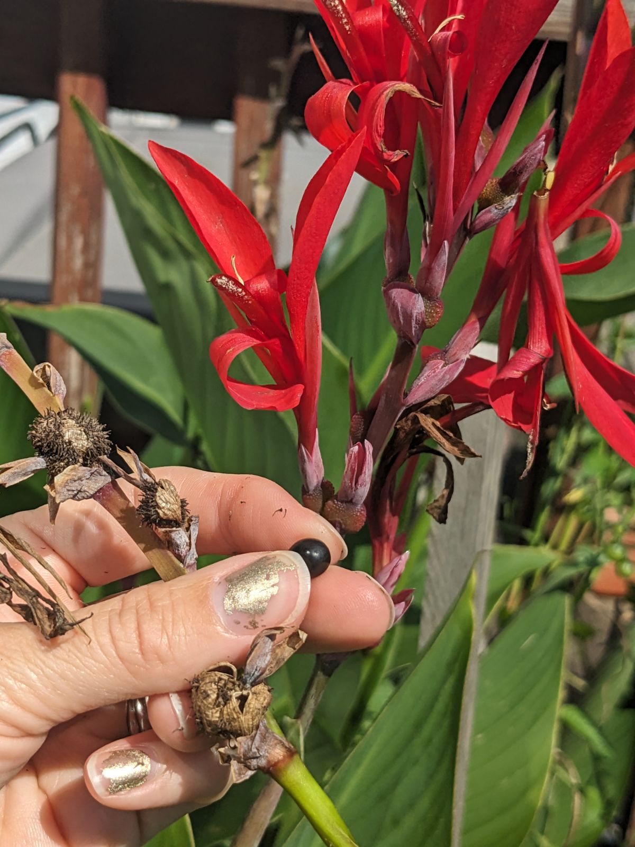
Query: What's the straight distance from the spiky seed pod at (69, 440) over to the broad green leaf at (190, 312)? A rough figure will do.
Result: 19 cm
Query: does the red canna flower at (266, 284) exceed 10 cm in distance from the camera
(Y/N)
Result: Y
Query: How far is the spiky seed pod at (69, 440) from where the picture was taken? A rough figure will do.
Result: 26 cm
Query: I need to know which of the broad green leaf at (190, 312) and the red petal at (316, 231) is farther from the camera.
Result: the broad green leaf
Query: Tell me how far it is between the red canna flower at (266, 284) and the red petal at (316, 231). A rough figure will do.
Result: 3 cm
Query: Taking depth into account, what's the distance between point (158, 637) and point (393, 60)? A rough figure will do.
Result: 17 cm
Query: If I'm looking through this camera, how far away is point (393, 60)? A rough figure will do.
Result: 27 cm
